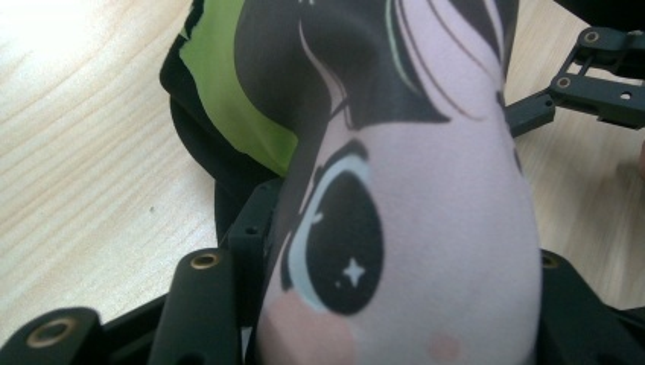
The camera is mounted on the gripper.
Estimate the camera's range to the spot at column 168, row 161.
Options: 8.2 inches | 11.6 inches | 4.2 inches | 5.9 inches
5.9 inches
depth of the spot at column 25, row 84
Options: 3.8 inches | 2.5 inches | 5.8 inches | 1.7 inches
5.8 inches
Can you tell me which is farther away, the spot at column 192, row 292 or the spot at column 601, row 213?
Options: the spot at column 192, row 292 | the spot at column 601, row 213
the spot at column 601, row 213
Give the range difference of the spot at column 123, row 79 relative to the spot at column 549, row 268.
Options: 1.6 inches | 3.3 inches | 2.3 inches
3.3 inches
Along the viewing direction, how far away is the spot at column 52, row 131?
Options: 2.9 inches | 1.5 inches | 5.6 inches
5.6 inches
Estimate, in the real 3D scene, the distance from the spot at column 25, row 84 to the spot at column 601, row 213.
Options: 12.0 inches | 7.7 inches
12.0 inches
